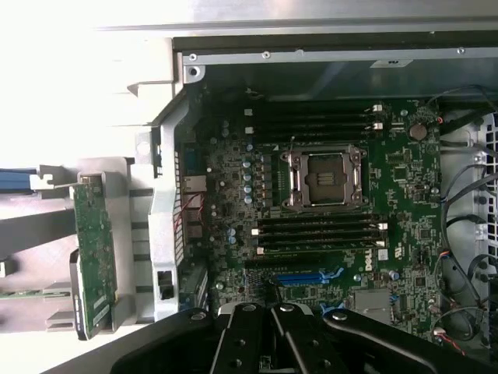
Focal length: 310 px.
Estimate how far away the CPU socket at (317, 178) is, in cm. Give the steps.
Physical span ≈ 8.4 cm
Edge pixels: (290, 180), (360, 177)
Span in the image = sqrt((360 - 290)^2 + (180 - 177)^2) = 70 px
Depth = focal length * physical span / span in the image = 310 * 8.4 / 70 = 37.2 cm
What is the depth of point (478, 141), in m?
0.383
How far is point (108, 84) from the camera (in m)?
0.371
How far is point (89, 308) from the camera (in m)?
0.302
